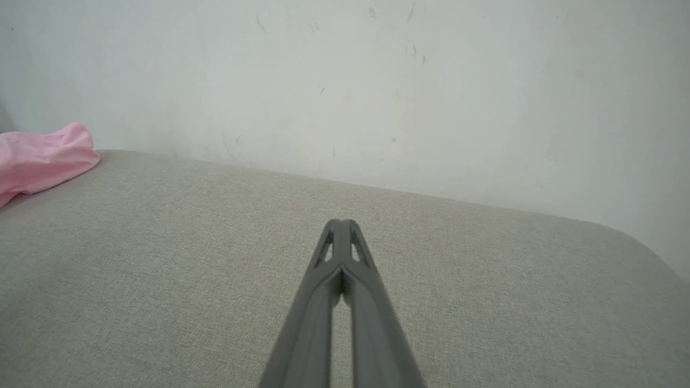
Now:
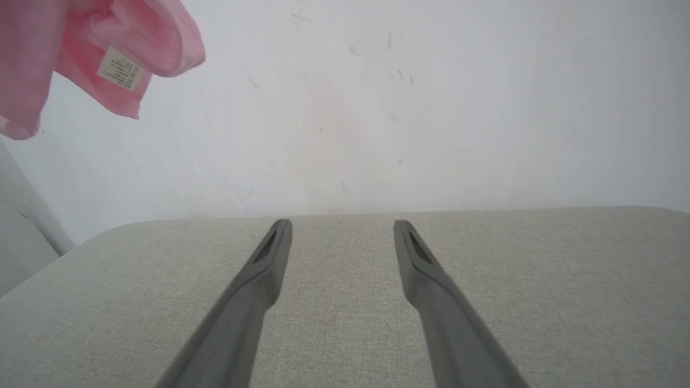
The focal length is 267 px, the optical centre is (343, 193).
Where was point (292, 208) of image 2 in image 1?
[279, 164]
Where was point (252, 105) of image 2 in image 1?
[254, 48]
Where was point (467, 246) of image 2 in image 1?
[442, 232]
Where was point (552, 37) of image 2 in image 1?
[567, 49]
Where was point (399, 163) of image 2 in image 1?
[392, 140]
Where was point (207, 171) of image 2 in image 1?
[194, 108]
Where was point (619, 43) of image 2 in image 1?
[624, 70]
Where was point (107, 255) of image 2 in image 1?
[80, 179]
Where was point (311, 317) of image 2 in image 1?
[292, 273]
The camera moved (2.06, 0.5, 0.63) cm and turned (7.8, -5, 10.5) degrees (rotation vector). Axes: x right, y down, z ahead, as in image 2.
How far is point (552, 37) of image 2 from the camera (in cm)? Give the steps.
Match in image 1: (567, 49)
Lens distortion: too large to triangulate
Estimated depth ~ 39.6 cm
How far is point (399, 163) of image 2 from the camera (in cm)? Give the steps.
Match in image 1: (392, 140)
Lens distortion: small
Without the rotation = (392, 140) rotated by (-7.8, 5, -10.5) degrees = (408, 166)
Shift in x = 408 - 399 = 9 px, too small to triangulate
Estimated depth ~ 54.2 cm
